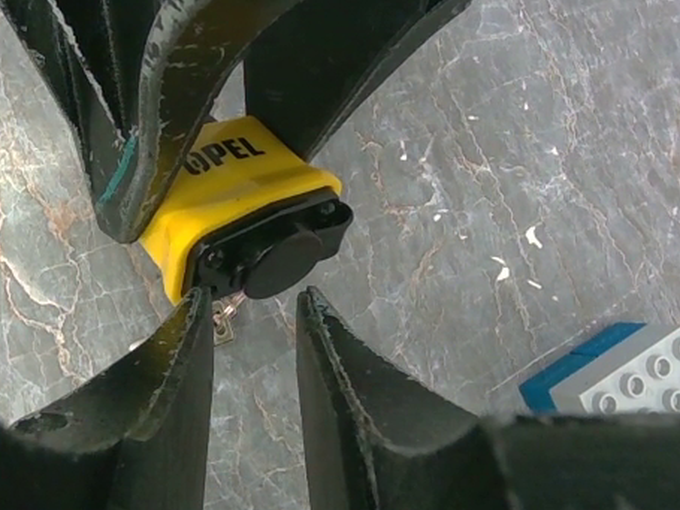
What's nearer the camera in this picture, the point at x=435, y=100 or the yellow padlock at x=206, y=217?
The yellow padlock at x=206, y=217 is the nearer one.
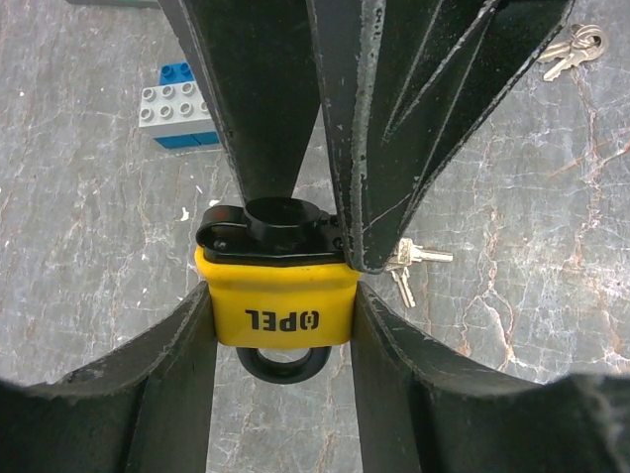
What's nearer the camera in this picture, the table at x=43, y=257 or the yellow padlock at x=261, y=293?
The yellow padlock is the nearer one.
